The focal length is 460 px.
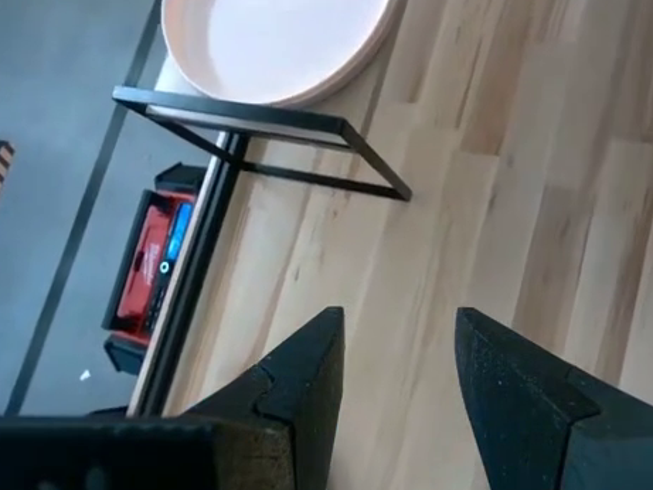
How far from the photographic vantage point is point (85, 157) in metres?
1.980

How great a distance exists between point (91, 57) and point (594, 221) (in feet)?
7.557

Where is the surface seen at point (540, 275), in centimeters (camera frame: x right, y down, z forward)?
(18.4, 2.6, 37.9)

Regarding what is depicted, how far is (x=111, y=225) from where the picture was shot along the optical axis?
1833mm

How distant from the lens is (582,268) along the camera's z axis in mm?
367

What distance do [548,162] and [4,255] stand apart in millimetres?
2264

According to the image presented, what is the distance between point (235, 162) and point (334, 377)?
1.507ft

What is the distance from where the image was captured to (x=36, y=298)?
1908mm

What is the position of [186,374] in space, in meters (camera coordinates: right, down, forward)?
(-0.148, 0.138, 0.500)

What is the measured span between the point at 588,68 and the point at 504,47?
0.081 m

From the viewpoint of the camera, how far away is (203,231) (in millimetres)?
514

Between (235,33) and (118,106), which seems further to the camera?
(118,106)

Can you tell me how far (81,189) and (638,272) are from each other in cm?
203.9

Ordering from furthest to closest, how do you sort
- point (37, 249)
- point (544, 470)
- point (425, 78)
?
point (37, 249), point (425, 78), point (544, 470)

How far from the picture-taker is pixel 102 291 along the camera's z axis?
1774 mm

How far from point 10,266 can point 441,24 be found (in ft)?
6.968

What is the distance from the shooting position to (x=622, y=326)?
1.136 feet

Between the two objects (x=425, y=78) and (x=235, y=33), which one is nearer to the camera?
(x=235, y=33)

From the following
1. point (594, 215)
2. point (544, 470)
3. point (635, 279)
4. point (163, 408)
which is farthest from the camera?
point (163, 408)

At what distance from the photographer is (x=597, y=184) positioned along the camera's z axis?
377 millimetres

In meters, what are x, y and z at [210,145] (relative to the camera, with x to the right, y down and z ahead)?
(-0.116, -0.101, 0.474)

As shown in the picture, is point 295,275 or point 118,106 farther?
point 118,106

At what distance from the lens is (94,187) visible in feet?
6.300
